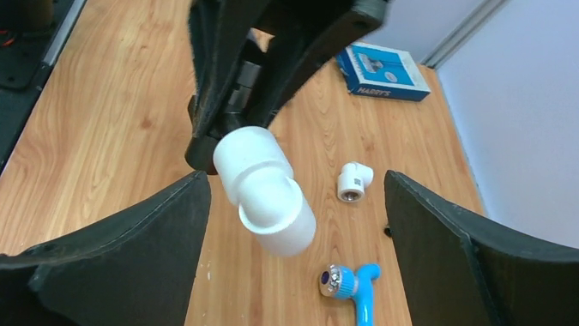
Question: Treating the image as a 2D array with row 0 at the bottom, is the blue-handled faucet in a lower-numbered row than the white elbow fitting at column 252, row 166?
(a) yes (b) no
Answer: a

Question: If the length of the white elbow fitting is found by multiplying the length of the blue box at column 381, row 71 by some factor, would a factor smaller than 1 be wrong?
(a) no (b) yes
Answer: a

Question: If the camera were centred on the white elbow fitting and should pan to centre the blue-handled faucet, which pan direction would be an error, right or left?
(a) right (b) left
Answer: b

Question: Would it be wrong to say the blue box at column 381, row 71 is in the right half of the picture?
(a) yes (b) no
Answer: b

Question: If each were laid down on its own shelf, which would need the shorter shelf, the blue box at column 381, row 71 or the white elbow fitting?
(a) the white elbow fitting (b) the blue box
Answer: a

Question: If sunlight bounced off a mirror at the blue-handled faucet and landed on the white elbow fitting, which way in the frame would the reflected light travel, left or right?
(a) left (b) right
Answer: a

